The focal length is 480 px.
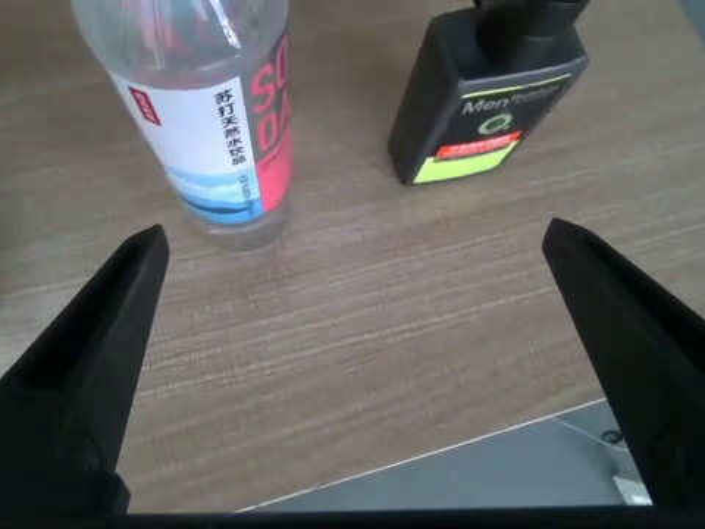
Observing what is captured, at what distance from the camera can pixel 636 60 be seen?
0.339 metres

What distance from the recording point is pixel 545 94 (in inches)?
8.60

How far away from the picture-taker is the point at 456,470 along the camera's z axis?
0.249m

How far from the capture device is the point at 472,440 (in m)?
0.253

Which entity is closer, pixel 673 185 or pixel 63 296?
pixel 63 296

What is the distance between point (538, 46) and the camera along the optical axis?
185 millimetres

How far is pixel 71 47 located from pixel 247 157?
8.75 inches

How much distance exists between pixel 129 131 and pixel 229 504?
0.220 m

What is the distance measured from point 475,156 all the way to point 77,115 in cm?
24.0

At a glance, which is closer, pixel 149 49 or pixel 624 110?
pixel 149 49

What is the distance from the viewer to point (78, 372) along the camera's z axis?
0.074m

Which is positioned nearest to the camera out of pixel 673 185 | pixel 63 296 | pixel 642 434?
pixel 642 434

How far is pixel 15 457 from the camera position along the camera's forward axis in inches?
2.42

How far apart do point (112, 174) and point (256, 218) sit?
11.5 cm

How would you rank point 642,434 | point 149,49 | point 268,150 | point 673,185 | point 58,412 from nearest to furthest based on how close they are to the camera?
point 58,412 < point 642,434 < point 149,49 < point 268,150 < point 673,185

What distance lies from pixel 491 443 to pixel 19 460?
0.237m

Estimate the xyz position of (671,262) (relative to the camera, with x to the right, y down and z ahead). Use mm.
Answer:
(190, -1, 298)

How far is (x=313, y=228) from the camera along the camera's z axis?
0.906 feet

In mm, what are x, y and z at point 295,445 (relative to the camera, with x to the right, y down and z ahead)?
(-29, 92, 240)

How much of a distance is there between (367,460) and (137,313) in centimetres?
17.9

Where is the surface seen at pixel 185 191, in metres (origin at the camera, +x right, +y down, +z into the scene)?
(-0.069, -0.030, 0.191)

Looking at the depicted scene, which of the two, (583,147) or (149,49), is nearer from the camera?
(149,49)

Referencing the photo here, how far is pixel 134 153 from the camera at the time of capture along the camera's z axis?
0.277 metres
